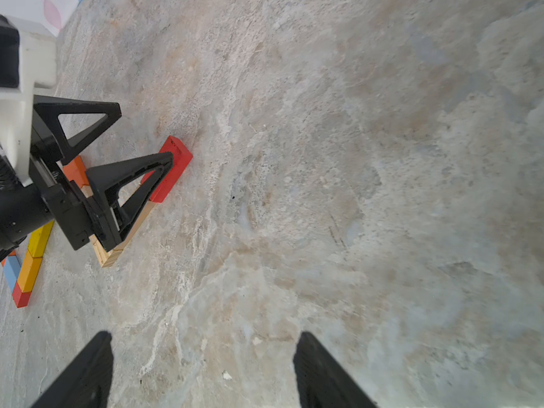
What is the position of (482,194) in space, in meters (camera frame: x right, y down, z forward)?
(0.113, -0.006, 0.188)

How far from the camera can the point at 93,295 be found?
0.320 m

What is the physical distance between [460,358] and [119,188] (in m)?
0.228

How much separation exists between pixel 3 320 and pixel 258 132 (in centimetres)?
57.5

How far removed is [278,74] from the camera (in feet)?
0.783

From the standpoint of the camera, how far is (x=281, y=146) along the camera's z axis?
0.766 ft

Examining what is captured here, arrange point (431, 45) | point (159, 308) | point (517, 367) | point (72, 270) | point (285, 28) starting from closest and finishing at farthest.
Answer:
point (517, 367) → point (431, 45) → point (285, 28) → point (159, 308) → point (72, 270)

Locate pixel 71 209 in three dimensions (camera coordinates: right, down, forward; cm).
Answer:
(-14.1, 0.4, 17.0)

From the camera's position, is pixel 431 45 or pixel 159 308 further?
pixel 159 308

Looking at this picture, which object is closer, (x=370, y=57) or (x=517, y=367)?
(x=517, y=367)

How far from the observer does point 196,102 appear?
0.887ft

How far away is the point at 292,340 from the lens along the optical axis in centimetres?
22.2

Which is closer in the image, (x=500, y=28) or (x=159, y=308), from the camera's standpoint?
(x=500, y=28)

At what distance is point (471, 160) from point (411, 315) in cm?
9.2

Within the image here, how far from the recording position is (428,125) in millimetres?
198

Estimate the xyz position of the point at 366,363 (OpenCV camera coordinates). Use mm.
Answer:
(57, 95, 204)

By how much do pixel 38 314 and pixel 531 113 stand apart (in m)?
0.570

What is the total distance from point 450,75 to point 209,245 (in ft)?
0.677

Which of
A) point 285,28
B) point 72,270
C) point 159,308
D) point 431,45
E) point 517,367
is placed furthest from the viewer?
point 72,270

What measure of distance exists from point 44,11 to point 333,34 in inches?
19.85

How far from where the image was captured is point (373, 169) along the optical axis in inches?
8.21

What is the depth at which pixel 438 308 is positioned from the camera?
0.631 feet

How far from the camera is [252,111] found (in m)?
0.246
